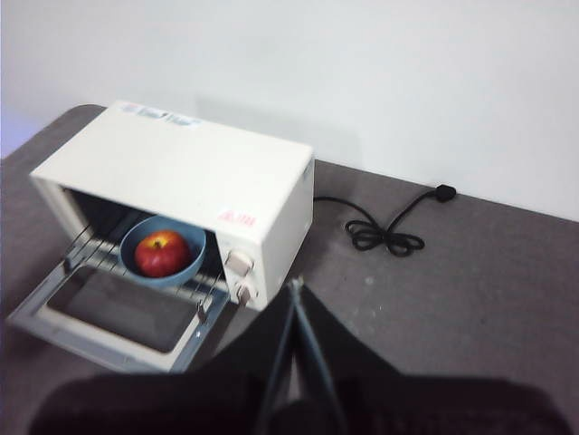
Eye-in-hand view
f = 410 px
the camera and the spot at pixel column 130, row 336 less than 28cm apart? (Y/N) N
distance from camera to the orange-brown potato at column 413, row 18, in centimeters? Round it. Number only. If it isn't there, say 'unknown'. unknown
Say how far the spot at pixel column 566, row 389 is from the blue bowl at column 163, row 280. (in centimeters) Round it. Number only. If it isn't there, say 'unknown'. 58
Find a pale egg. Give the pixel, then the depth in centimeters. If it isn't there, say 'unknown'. unknown
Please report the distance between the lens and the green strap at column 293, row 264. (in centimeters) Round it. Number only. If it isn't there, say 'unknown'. unknown
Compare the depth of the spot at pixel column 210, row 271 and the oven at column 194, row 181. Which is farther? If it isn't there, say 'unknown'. spot at pixel column 210, row 271
